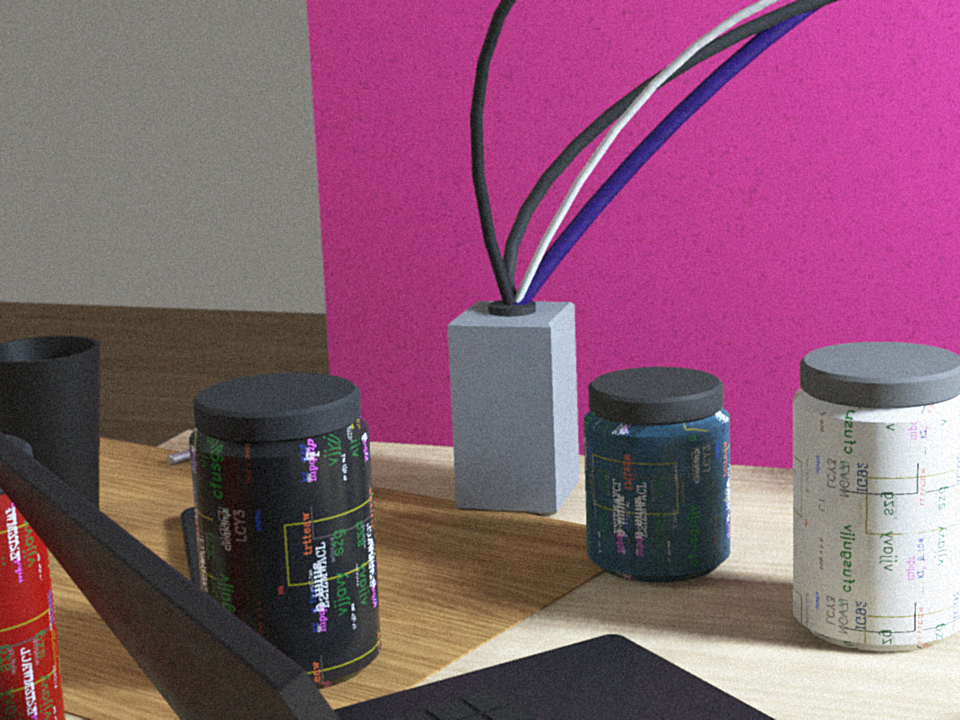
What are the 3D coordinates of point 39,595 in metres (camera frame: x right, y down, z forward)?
(-0.191, 0.102, 0.761)

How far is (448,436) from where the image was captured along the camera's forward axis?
5.069 ft

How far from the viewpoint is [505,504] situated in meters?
1.086

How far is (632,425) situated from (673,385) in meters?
0.037

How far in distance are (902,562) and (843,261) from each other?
0.579 meters

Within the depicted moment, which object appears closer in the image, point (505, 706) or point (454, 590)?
point (505, 706)

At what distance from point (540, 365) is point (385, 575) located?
0.537ft

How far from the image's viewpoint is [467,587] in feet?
3.169

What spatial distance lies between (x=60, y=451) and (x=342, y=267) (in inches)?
20.13

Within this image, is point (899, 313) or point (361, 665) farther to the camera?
point (899, 313)

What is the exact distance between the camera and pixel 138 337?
5809 millimetres

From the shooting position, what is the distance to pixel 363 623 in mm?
847

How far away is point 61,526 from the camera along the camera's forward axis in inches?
23.21

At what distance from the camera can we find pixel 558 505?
1.083 meters

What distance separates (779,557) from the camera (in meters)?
0.996

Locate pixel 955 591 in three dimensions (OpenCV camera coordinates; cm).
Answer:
(23.3, 11.3, 86.0)
